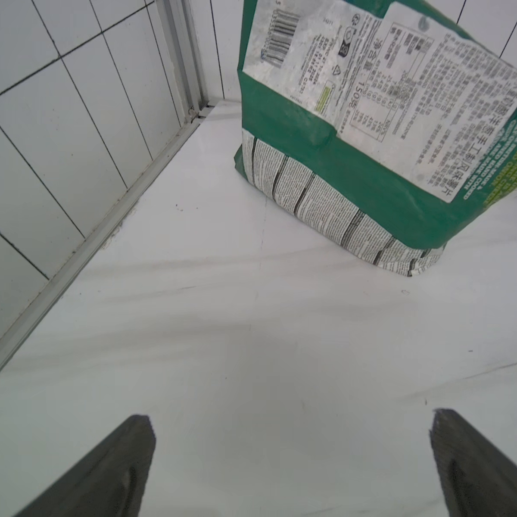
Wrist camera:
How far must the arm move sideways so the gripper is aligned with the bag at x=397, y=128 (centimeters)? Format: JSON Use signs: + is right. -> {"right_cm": 7.4}
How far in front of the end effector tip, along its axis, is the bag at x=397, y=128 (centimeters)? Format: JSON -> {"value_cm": 13.7}
